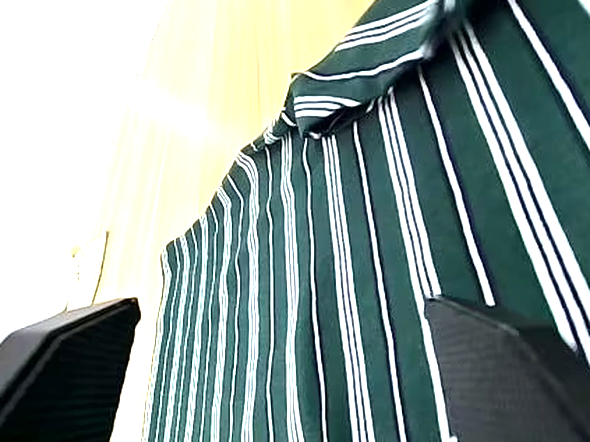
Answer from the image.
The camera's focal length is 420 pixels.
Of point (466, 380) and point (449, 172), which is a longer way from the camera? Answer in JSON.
{"value": "point (449, 172)"}

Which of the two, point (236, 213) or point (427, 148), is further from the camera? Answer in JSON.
{"value": "point (236, 213)"}

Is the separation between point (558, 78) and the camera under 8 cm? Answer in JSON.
{"value": false}

